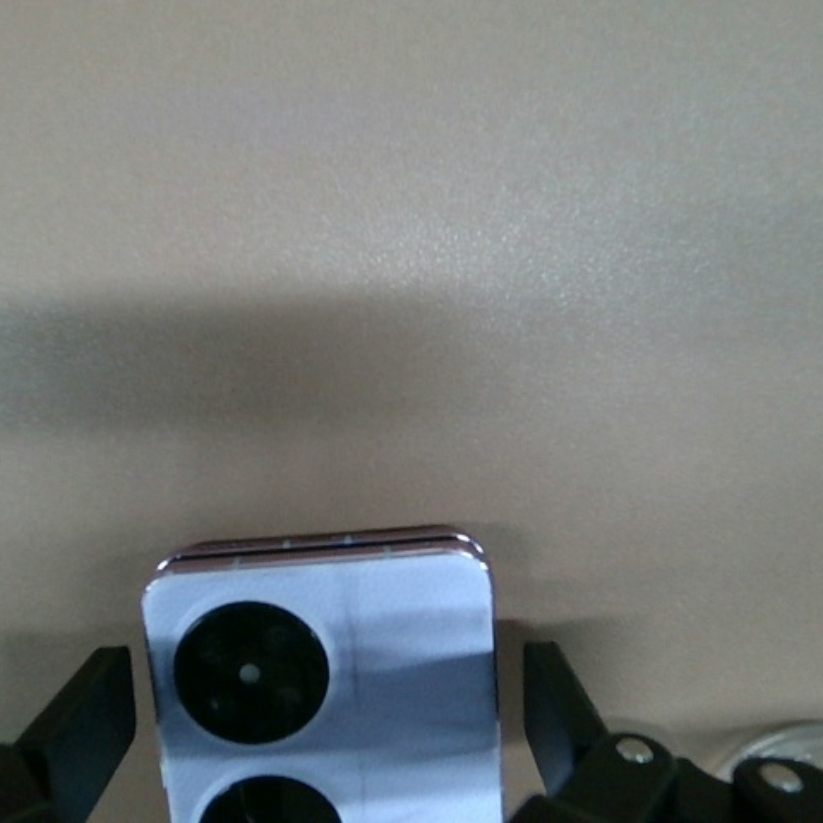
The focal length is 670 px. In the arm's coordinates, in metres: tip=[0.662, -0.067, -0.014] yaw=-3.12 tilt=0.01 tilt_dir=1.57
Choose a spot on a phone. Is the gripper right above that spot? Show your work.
Phone: at (388, 660)
Where the gripper would land: (329, 655)
Offset right in the picture ≈ 0.014 m
Offset up in the picture ≈ 0.010 m
Picture right, in the arm's axes = (cos(yaw), sin(yaw)) = (cos(-3.12), sin(-3.12)) = (-1.000, -0.022)
Picture up, in the arm's axes = (-sin(yaw), cos(yaw)) = (0.022, -1.000)
Move = offset right · picture right + offset up · picture up = 0.014 · (-1.000, -0.022) + 0.010 · (0.022, -1.000) = (-0.014, -0.010) m
Goal = tip + move = (0.662, -0.067) + (-0.014, -0.010) = (0.648, -0.077) m
Distance to move = √((-0.014)² + (-0.010)²) = 0.017 m
Lined up (within 0.02 m)? 0.017 < 0.02, so yes
